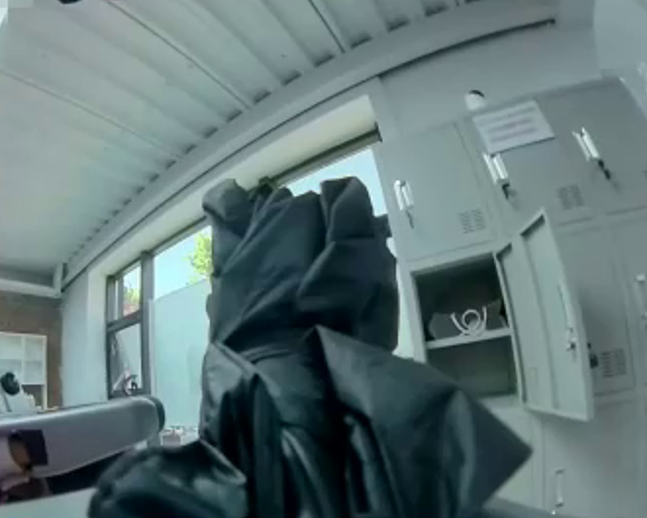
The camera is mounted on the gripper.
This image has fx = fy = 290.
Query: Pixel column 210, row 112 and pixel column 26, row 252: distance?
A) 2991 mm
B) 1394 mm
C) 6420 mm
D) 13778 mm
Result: A)
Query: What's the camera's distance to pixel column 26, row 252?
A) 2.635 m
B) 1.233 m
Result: A)
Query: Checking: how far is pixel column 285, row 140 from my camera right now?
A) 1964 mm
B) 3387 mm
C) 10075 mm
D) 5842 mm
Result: A)
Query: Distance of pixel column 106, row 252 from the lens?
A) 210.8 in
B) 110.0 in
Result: B)
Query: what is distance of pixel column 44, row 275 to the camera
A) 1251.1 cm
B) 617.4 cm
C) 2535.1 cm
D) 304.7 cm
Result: D)
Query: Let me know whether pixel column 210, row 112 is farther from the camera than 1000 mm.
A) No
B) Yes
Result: B)
